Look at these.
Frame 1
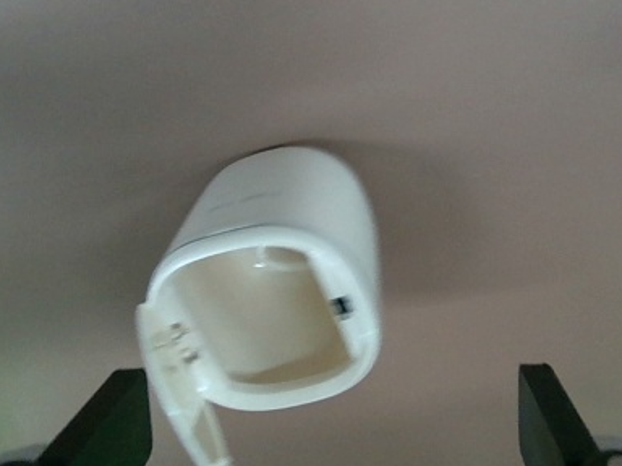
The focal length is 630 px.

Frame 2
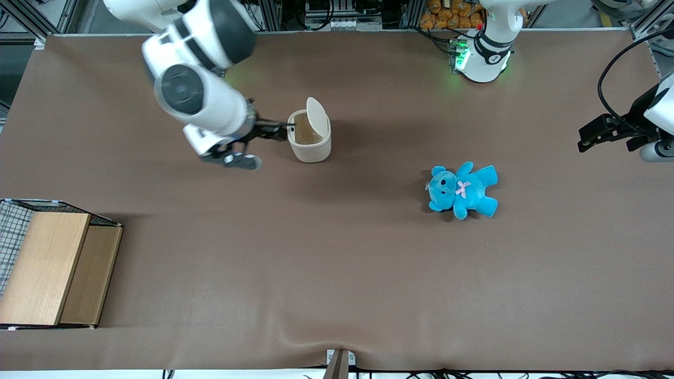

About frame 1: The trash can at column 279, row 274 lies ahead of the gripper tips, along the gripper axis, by 27.1 centimetres.
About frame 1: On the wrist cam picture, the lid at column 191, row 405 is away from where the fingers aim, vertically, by 14.9 centimetres down.
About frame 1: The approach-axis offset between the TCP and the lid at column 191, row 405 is 23.5 centimetres.
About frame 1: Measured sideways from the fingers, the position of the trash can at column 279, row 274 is 6.1 centimetres left.
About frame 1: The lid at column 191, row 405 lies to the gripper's left.
